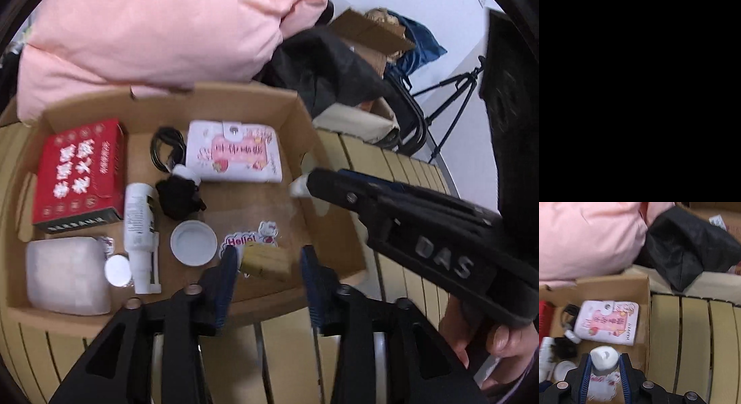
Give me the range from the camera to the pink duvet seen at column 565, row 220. About 191 mm.
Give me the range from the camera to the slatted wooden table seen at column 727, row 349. About 212 mm.
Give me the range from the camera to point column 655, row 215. About 263 mm.
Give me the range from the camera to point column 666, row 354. About 217 mm.
